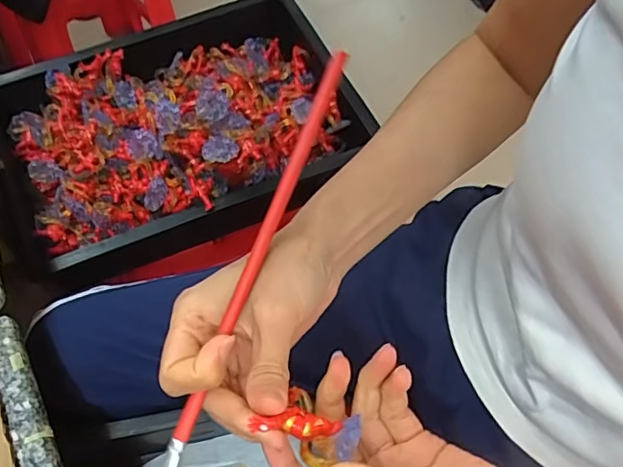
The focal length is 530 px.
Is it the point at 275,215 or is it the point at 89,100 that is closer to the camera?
the point at 275,215

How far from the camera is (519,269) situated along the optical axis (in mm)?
323

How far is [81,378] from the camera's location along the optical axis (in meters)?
0.43

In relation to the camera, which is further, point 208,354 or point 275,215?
point 275,215

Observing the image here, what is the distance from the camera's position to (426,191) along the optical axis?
0.37 m

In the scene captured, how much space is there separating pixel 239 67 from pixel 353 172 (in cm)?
43.7

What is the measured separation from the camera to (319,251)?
0.28 m

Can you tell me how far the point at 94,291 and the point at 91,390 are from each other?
0.09m

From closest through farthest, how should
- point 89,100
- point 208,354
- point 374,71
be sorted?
point 208,354 → point 89,100 → point 374,71

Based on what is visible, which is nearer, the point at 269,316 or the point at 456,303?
the point at 269,316

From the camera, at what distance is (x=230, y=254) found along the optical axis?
27.91 inches

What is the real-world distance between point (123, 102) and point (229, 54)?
18.7 centimetres

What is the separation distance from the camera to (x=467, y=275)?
426 millimetres

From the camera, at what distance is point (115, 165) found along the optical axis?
2.095ft

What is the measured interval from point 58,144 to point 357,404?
556 mm

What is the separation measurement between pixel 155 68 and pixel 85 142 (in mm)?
199

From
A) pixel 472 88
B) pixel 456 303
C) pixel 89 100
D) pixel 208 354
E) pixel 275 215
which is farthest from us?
pixel 89 100

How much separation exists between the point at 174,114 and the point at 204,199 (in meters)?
0.10

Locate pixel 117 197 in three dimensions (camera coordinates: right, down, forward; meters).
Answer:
(-0.237, -0.043, 0.625)

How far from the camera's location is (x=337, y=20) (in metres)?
1.76

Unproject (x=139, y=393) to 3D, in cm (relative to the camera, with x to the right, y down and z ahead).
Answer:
(-16.0, 14.8, 45.5)

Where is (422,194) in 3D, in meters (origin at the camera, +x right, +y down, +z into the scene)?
(0.069, -0.022, 0.368)

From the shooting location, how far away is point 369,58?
5.842 feet
